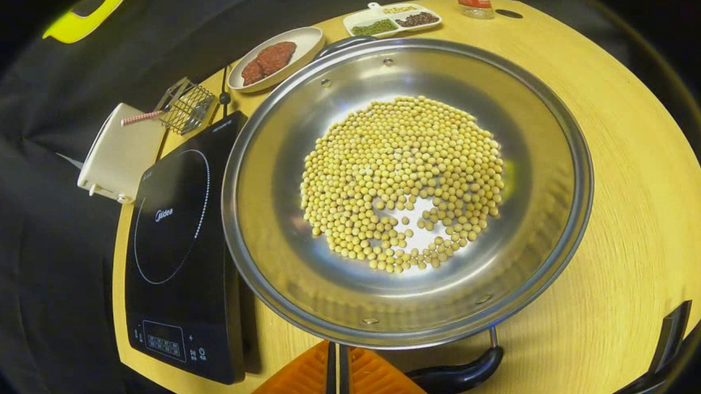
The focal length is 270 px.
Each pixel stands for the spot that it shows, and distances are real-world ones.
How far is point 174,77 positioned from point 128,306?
62.9cm

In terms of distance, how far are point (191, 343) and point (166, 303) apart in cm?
7.1

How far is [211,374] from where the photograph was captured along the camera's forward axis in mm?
172

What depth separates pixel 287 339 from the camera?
0.211 meters

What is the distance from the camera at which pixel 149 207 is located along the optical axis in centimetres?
31.8

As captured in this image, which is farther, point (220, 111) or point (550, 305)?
point (220, 111)

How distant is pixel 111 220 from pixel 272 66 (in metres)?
0.733

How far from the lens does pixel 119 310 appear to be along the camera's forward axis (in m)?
0.367

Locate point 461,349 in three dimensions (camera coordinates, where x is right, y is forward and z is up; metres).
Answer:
(0.087, 0.150, -0.126)

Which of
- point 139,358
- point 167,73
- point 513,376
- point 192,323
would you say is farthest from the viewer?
point 167,73

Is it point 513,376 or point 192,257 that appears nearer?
point 513,376

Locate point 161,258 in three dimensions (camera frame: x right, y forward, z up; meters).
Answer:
(-0.242, 0.259, -0.081)

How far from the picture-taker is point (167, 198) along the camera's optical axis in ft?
0.983

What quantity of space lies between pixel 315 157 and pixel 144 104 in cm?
68.9

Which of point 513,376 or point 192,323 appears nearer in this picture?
point 513,376

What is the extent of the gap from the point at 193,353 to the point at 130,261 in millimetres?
235

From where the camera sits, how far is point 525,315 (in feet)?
0.469

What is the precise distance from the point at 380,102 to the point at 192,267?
0.892ft

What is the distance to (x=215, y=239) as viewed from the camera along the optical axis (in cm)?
23.1

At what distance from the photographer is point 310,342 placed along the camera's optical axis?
0.201 m

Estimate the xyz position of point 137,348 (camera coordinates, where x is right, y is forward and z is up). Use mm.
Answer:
(-328, 227, -248)

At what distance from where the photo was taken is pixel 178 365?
0.189 metres

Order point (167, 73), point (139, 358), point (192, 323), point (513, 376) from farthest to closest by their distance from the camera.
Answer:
point (167, 73), point (139, 358), point (192, 323), point (513, 376)
